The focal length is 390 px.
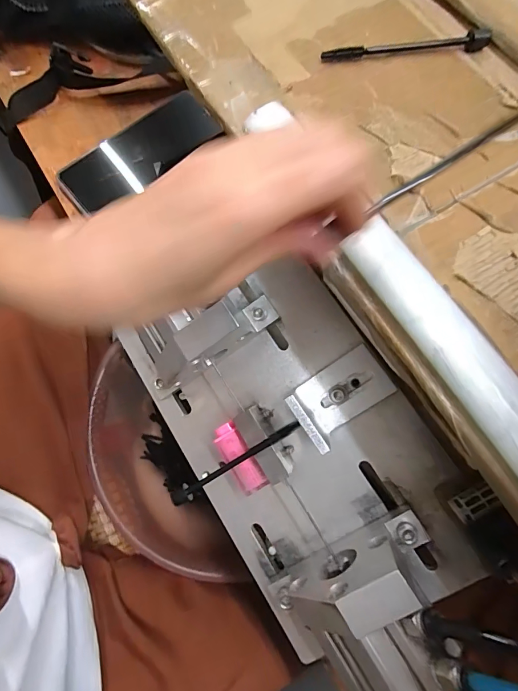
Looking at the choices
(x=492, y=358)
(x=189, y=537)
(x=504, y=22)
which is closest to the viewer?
(x=492, y=358)

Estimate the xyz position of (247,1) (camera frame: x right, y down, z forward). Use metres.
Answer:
(-0.009, -0.236, 0.253)

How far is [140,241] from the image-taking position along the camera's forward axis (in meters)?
0.14

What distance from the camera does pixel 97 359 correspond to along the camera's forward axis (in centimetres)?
47.1

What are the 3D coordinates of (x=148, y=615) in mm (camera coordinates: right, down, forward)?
(-126, 297, 434)

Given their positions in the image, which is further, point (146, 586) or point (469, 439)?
point (146, 586)

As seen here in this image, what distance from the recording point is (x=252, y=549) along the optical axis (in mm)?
285

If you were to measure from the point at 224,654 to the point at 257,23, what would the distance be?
1.805ft

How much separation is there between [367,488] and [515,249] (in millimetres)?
170

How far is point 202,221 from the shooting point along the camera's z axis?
0.13 m

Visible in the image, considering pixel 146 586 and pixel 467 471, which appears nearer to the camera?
pixel 467 471

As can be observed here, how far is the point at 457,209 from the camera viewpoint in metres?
0.22

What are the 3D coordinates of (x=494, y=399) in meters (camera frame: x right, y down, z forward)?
(0.100, 0.022, 0.180)

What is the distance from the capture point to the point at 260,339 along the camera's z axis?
0.953 feet

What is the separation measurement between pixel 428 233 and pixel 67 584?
0.41m

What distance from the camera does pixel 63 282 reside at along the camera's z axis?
0.15 meters

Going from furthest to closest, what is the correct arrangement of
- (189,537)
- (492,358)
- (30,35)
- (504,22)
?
(189,537)
(30,35)
(504,22)
(492,358)

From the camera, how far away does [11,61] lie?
1.265ft

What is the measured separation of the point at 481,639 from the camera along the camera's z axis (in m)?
0.19

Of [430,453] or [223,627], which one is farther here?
[223,627]

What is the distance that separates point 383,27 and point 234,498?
33.6 cm

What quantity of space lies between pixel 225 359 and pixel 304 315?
6.8 centimetres

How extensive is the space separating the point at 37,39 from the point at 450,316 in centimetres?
50.4
